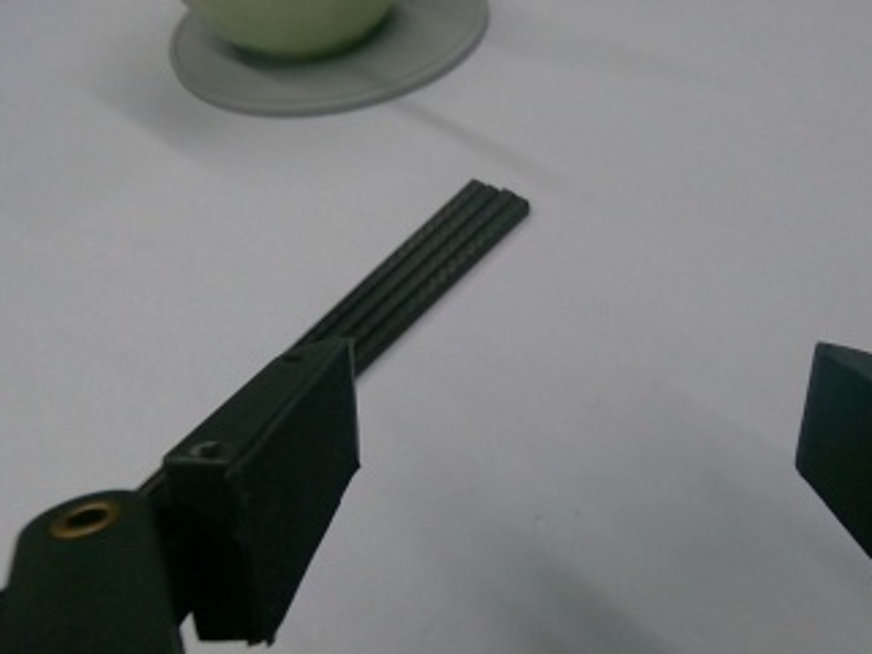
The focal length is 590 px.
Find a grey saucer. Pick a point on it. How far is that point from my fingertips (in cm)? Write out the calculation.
Where the fingertips would meet: at (566, 361), depth: about 11.2 cm
Grey saucer: at (393, 72), depth: about 27.1 cm
Ahead = object depth - fingertip depth = 27.1 - 11.2 = 15.9 cm
Right of the fingertips: about -6.7 cm
Down from the fingertips: about -12.3 cm
Straight-line distance = sqrt(ahead^2 + right^2 + down^2) = sqrt(15.9^2 + (-6.7)^2 + (-12.3)^2) = 21.2 cm
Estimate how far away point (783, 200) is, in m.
0.219
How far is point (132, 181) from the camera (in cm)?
23.9
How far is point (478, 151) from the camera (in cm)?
24.2
